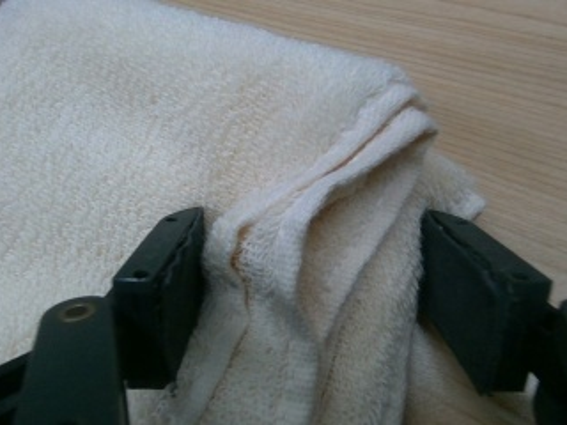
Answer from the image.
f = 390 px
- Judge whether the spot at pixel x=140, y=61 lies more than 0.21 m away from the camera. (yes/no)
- no
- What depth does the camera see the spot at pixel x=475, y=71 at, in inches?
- 5 in
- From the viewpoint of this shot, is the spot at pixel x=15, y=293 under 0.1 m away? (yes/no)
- yes
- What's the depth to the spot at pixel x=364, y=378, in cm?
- 8 cm
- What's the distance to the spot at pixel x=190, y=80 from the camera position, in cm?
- 9 cm
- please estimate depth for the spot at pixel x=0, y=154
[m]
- 0.09 m
